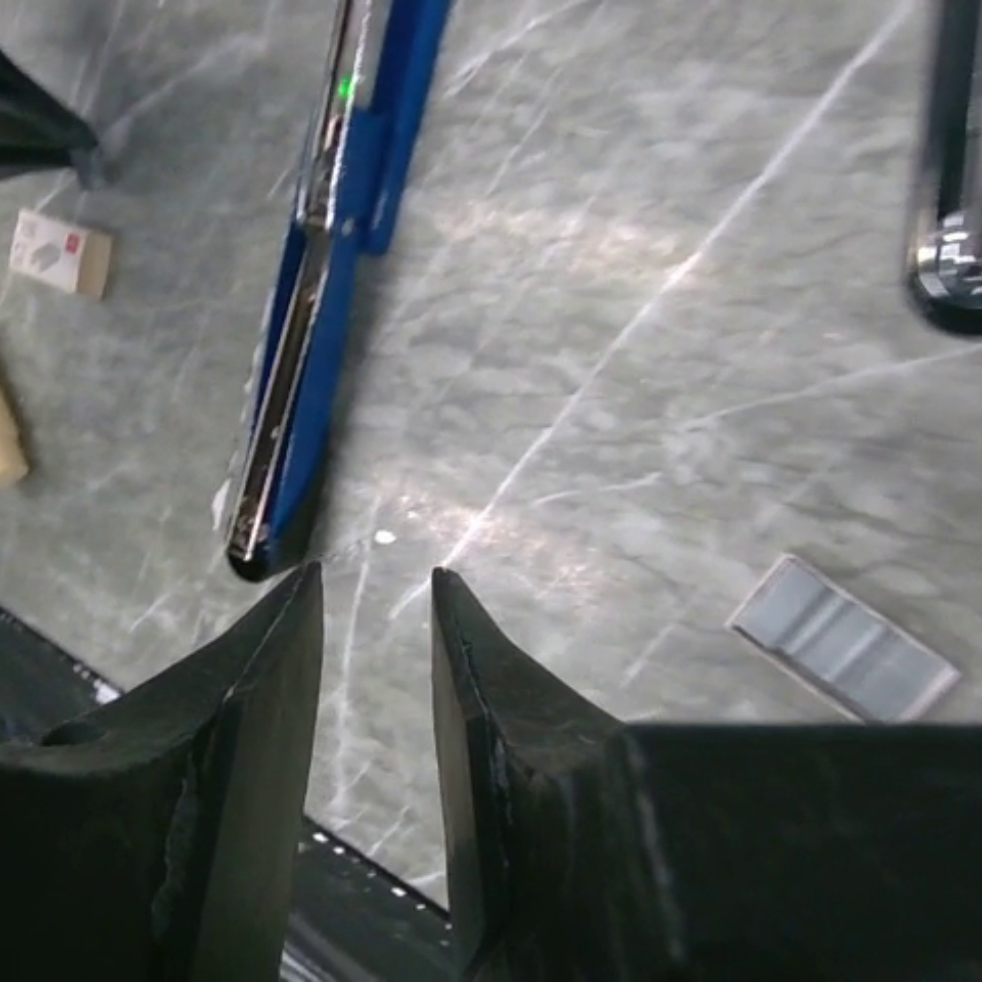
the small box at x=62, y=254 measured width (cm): 3
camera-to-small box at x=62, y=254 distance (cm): 38
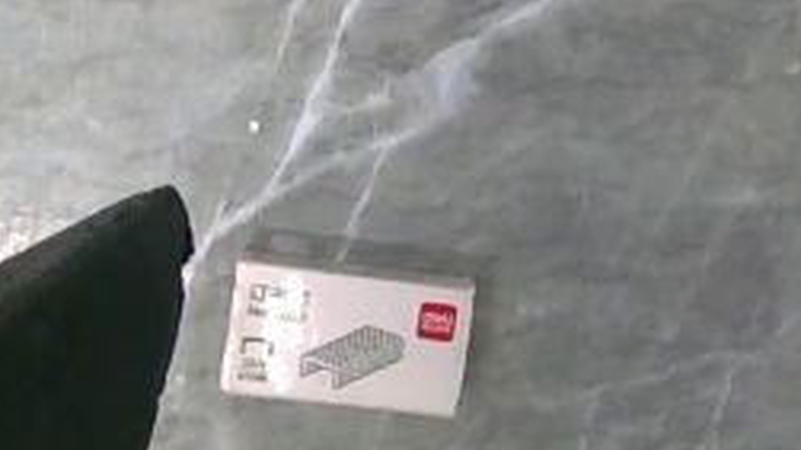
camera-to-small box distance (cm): 28
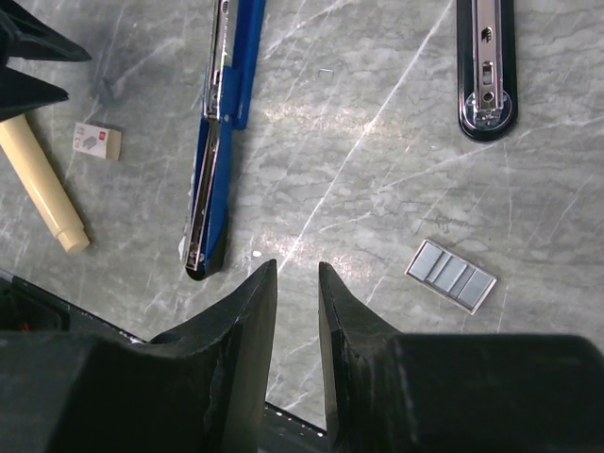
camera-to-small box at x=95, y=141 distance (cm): 38
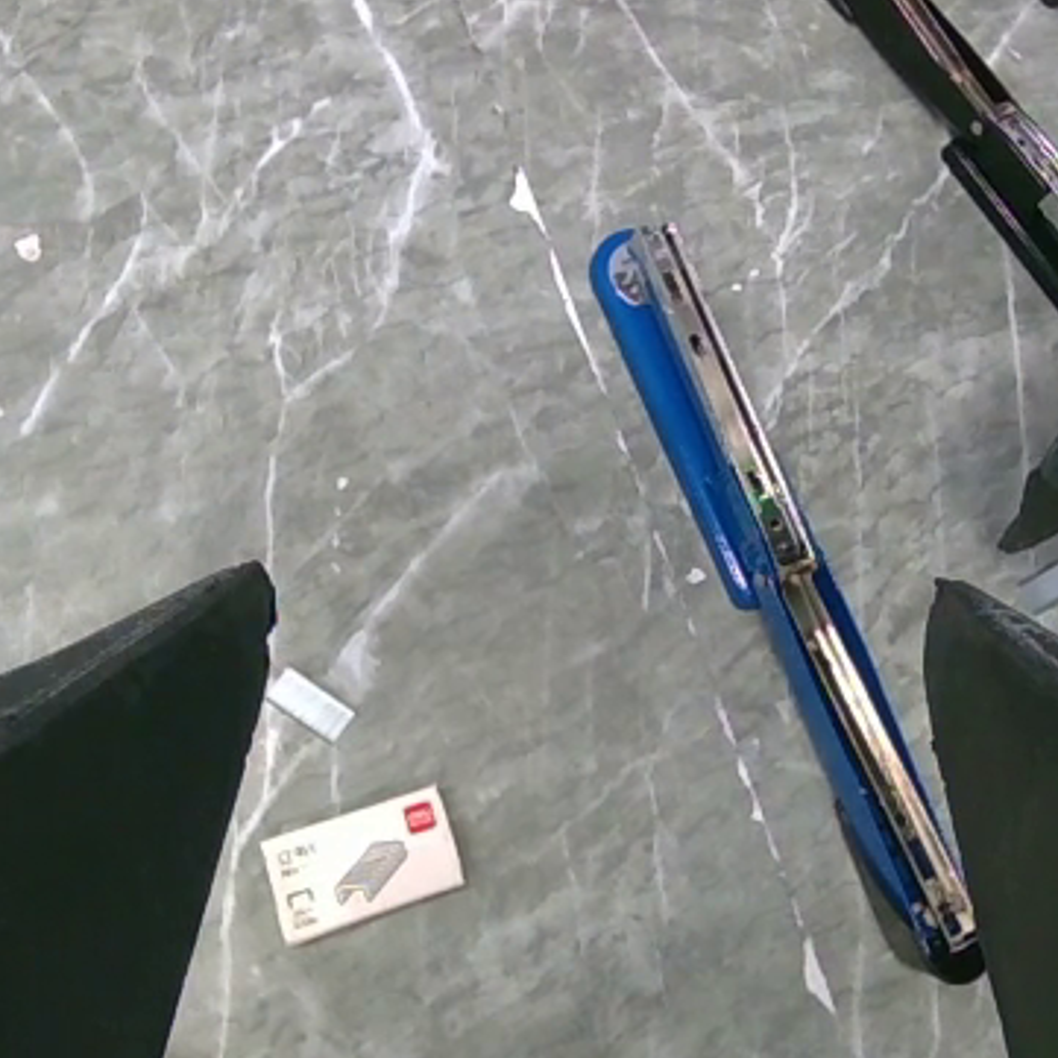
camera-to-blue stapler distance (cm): 40
